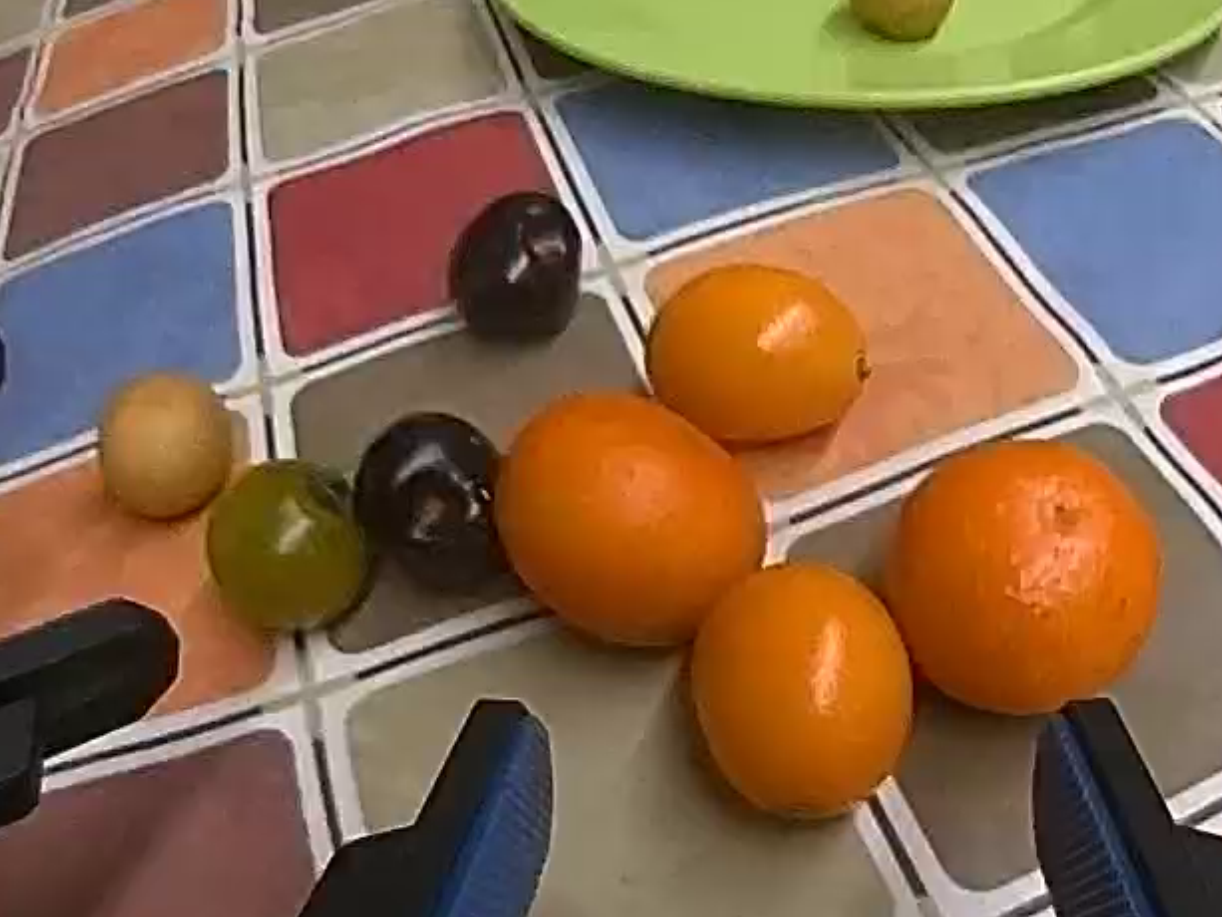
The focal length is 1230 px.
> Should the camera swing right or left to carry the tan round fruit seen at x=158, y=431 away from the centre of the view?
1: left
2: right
2: right
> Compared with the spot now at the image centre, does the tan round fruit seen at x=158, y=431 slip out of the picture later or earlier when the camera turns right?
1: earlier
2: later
1: earlier
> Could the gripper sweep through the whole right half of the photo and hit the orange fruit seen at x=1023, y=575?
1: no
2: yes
2: yes
